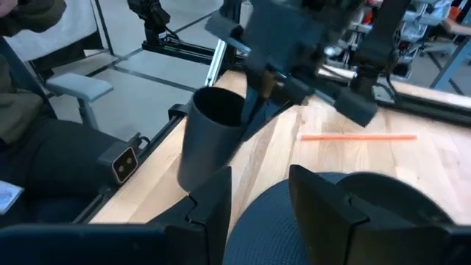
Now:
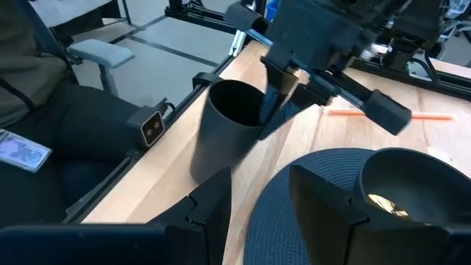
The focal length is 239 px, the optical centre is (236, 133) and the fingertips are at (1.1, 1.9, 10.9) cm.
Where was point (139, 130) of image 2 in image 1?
[110, 167]
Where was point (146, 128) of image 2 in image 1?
[117, 164]
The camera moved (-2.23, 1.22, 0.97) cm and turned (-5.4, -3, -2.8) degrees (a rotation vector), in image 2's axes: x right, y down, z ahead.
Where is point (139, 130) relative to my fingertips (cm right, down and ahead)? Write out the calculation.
In image 1: (110, 167)
Lens distortion: small
Without the rotation = (110, 167) rotated by (5.4, 3, 2.8) degrees = (126, 138)
Disparity in x = 126 - 139 = -13 px
Pixels from centre = 126 - 236 = -110 px
Depth = (focal length * move right - pixels from centre * move ahead) / disparity = (239 * (-2.23) - (-110) * 0.97) / (-13) = (-532.97 - (-106.7)) / (-13) = -426.27 / (-13) = 32.8 cm
Right of the camera = (x - centre x) * depth / focal length = (139 - 236) * 32.8 / 239 = -13.3 cm
Down from the camera = (y - centre y) * depth / focal length = (130 - 133) * 32.8 / 239 = -0.4 cm
From the fingertips = (right, down, depth) - fingertips = (-13.3, -0.4, 32.8) - (1.1, 1.9, 10.9) = (-14.4, -2.3, 21.9) cm
Would closing now pinch that exact spot? no
